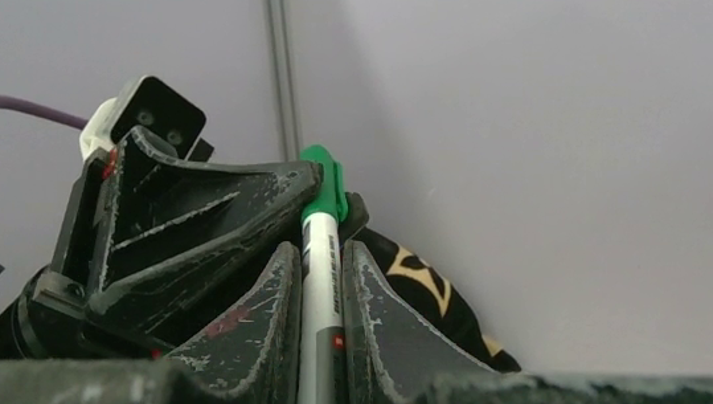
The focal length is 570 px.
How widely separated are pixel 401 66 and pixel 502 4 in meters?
0.18

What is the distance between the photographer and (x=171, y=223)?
19.7 centimetres

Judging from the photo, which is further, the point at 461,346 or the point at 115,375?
the point at 461,346

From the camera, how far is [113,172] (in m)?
0.23

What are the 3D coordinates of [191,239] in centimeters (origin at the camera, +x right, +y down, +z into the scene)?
(-5.5, 1.2, 19.0)

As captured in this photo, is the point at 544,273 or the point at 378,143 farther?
the point at 378,143

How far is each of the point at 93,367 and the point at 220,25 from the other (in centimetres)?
89.5

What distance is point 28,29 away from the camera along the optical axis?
2.115 feet

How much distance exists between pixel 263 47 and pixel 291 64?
0.06 metres

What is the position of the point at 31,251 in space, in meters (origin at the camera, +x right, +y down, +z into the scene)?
(-0.395, 0.059, 0.683)

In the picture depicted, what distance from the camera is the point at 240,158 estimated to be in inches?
36.60

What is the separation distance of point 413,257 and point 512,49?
1.056 feet

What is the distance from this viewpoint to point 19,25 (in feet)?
2.08

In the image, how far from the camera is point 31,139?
66.5cm

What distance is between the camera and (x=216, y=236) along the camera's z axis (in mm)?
186

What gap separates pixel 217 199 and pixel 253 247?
0.03m

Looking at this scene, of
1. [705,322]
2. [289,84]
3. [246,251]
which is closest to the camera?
[246,251]

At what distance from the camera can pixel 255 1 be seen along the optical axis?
0.91 m

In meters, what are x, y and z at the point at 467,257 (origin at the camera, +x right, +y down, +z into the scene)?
(0.166, 0.082, 0.867)

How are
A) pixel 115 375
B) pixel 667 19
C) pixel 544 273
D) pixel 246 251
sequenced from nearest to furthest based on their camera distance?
pixel 115 375 → pixel 246 251 → pixel 667 19 → pixel 544 273

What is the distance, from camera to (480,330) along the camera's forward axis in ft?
2.83

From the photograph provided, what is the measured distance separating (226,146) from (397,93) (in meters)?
0.28

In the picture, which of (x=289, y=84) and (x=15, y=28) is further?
(x=289, y=84)
